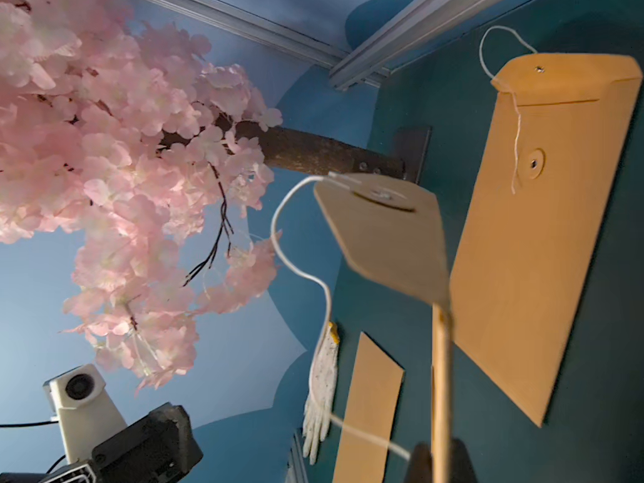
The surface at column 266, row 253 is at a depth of 20.6 inches.
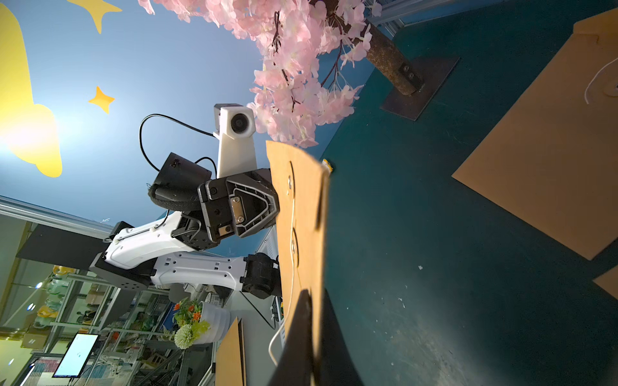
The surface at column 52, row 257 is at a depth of 29.1 inches.
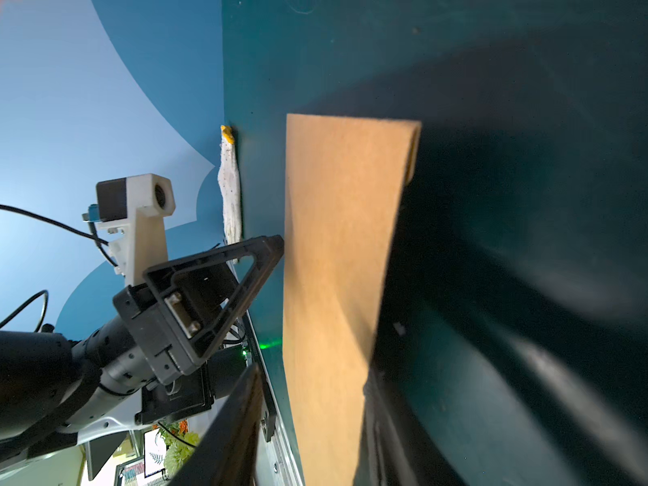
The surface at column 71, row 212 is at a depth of 20.2 inches.
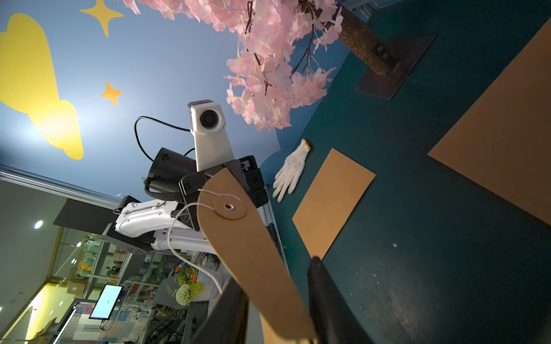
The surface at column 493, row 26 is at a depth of 12.3 inches.
